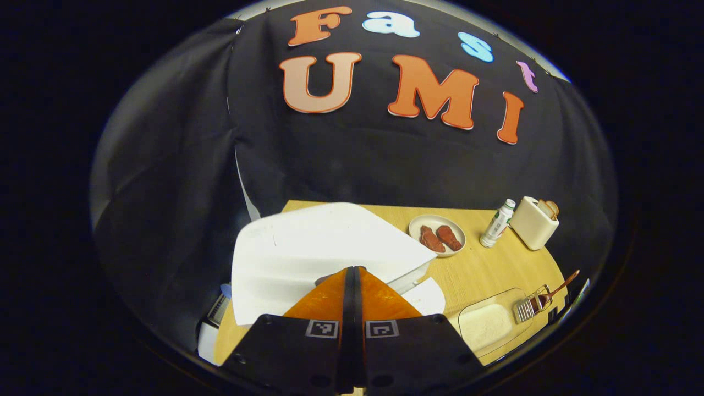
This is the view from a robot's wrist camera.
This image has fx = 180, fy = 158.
Input: Give me the depth of pixel <413, 102>. Roughly is fine. Reply in plain English.
Output: Seen from the camera, pixel <413, 102> lies at a depth of 486 mm.
Input: What's the depth of pixel <417, 115> in this frame? Roughly is fine. Reply in plain English.
Output: The depth at pixel <417, 115> is 512 mm.
Input: Is the gap between the camera and pixel <355, 151> smaller than 800 mm?
Output: yes
Input: Give me the depth of pixel <359, 285>. Roughly is fine. Reply in plain English.
Output: In camera coordinates, pixel <359, 285> has a depth of 112 mm.
Input: What's the camera's distance to pixel <262, 109>? Roughly is fine. Reply in plain English.
Output: The distance between the lens and pixel <262, 109> is 581 mm.
Input: Please tell me the depth of pixel <383, 180> as seen from the camera. Roughly is fine. Reply in plain English.
Output: The distance between the lens and pixel <383, 180> is 683 mm.
Input: How much distance separates the camera from pixel <472, 123>? Roughly is fine. Reply in plain English.
Output: Measured from the camera, pixel <472, 123> is 486 mm away.
